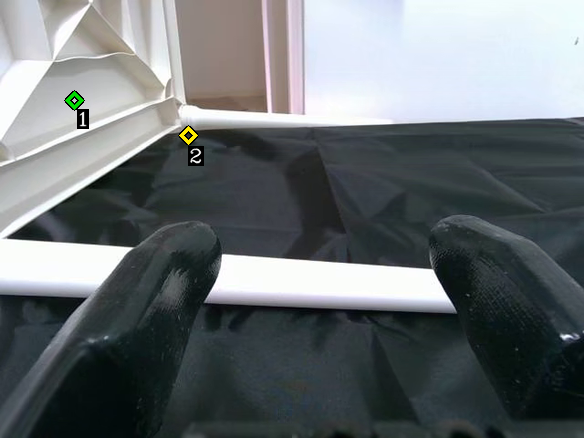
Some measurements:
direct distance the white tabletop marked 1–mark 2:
18 cm
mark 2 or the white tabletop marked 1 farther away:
Mark 2
